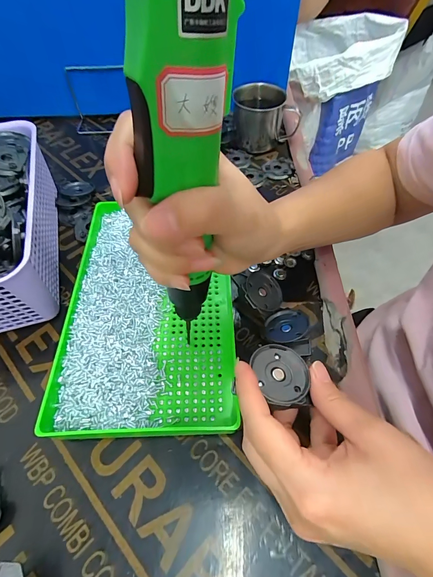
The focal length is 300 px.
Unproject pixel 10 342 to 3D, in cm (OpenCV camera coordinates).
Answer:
(-20.2, 5.3, 29.5)

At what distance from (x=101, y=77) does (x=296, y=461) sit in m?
0.554

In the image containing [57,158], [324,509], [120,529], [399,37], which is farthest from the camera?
[399,37]

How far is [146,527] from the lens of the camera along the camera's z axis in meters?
0.216

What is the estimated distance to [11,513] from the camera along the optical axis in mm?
224

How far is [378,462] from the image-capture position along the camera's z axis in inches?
6.06

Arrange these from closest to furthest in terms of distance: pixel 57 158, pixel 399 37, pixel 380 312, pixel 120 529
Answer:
pixel 120 529 → pixel 380 312 → pixel 57 158 → pixel 399 37

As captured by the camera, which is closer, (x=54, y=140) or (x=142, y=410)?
(x=142, y=410)

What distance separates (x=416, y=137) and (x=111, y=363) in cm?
34.2

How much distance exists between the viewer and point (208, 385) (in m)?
0.258

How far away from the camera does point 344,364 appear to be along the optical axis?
27.7 cm

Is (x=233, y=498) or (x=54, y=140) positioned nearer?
(x=233, y=498)

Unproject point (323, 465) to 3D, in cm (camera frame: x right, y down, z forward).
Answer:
(5.6, 9.2, 15.6)

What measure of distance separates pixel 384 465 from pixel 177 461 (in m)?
0.153

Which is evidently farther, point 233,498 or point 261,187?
point 261,187

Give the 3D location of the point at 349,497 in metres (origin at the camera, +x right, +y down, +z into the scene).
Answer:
(0.065, 0.102, 0.147)

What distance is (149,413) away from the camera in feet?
0.802

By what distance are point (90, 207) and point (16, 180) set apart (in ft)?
0.312

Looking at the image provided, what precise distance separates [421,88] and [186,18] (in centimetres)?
157.0

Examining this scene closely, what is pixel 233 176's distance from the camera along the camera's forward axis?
172mm

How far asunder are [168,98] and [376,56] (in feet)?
2.832

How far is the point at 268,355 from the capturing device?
220mm

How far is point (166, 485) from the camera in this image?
230 mm
